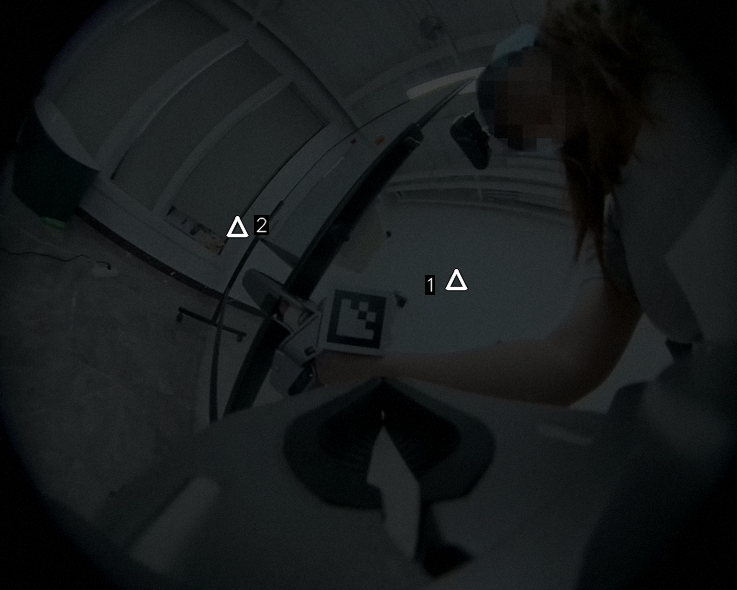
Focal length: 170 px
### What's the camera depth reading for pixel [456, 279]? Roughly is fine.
The camera is 1.6 m from pixel [456, 279].

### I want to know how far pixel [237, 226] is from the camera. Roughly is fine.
Its depth is about 1.5 m.

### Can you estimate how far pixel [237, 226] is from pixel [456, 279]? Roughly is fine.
My estimate is 2.3 m.

